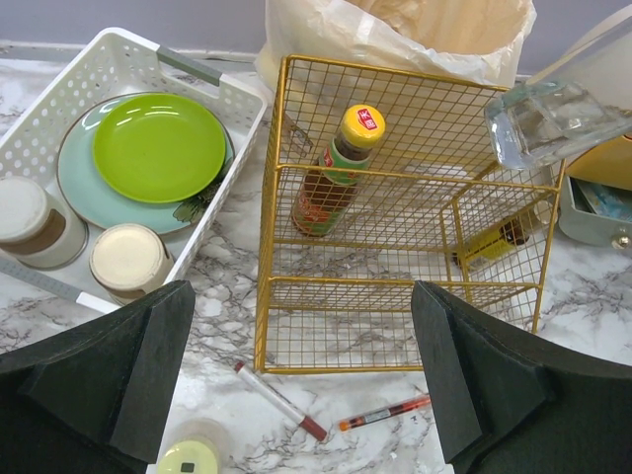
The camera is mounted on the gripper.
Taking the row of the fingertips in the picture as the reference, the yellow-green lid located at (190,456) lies below it.
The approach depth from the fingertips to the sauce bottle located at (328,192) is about 0.177m.
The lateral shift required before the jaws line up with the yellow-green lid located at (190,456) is 0.094m to the left.
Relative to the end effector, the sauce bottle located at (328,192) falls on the right.
